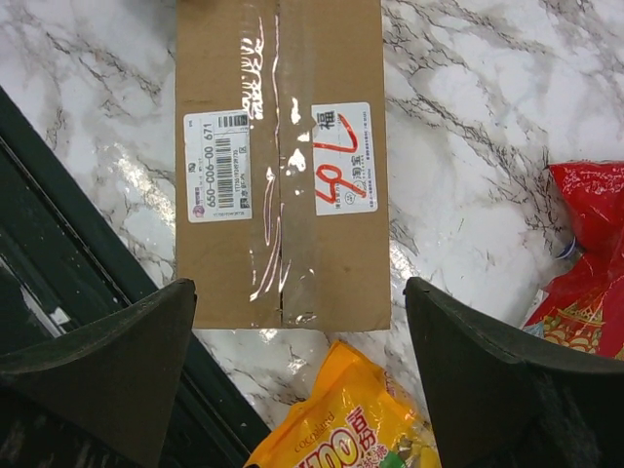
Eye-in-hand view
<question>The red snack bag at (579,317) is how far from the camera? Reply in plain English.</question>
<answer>I'd estimate 286 mm.</answer>
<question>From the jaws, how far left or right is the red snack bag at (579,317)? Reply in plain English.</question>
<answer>For the red snack bag at (579,317): 207 mm to the right.</answer>
